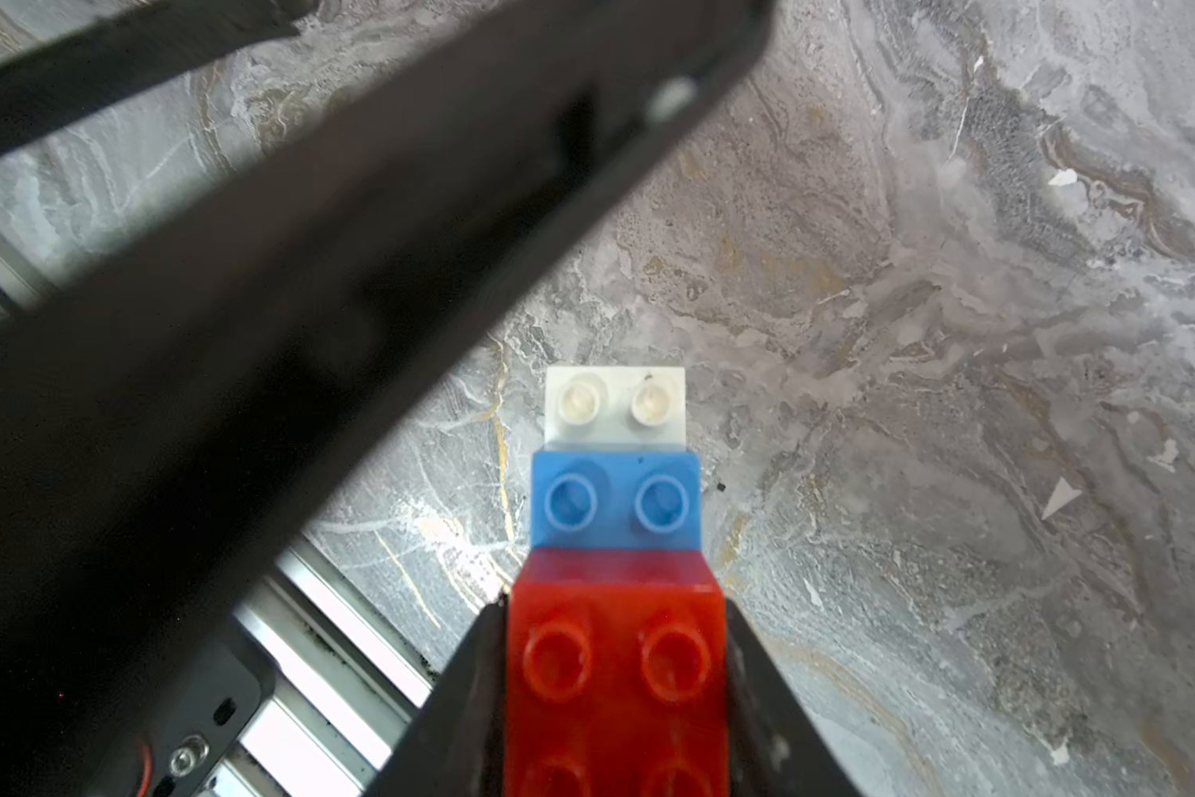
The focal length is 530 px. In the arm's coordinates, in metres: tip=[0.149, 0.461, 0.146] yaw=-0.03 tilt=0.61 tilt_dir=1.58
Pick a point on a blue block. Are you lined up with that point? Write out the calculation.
Blue block: pixel (616, 499)
Spot straight below the gripper: (615, 630)
Error right in the picture ≈ 0.000 m
Error up in the picture ≈ 0.022 m
Picture right, in the arm's axes = (cos(yaw), sin(yaw)) = (cos(-0.03), sin(-0.03)) = (1.000, -0.030)
Picture up, in the arm's axes = (-sin(yaw), cos(yaw)) = (0.030, 1.000)
Move = error right × picture right + error up × picture up = 0.000 × (1.000, -0.030) + 0.022 × (0.030, 1.000) = (0.001, 0.022) m
Goal = tip + move = (0.149, 0.461) + (0.001, 0.022) = (0.150, 0.483) m
Length of the move = √(0.001² + 0.022²) = 0.022 m
Lined up (within 0.02 m)? 0.022 ≥ 0.02, so no
